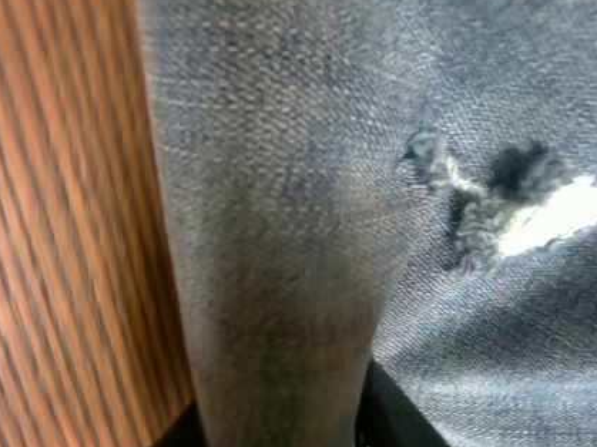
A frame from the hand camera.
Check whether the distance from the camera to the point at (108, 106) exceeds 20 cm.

no

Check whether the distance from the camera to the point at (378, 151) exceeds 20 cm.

no

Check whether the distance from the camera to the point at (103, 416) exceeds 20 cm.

no

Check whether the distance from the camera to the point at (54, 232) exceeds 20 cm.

no

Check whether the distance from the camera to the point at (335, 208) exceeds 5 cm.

yes

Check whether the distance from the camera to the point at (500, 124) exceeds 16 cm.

no

